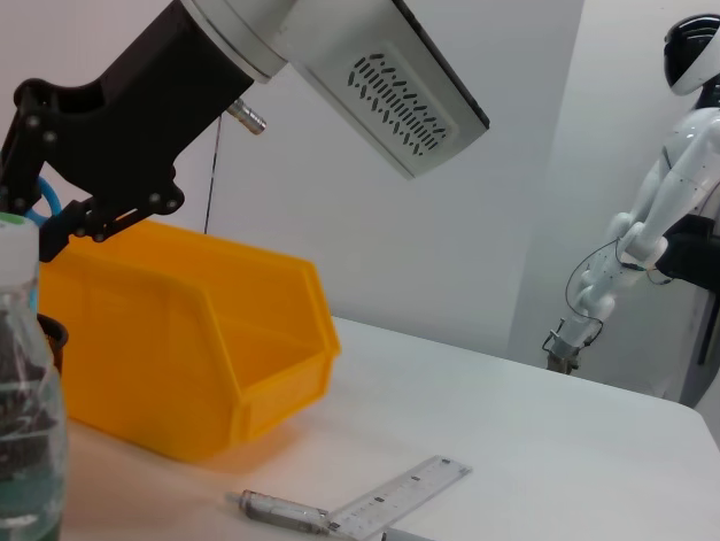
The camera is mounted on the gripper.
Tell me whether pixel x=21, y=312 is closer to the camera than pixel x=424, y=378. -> yes
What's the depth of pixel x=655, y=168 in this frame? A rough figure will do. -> 1.95 metres
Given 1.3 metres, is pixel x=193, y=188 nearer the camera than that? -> yes
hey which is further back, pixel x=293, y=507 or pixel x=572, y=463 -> pixel x=572, y=463
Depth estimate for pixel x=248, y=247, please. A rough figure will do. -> 0.54 metres
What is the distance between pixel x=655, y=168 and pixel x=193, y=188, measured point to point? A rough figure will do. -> 1.51 metres
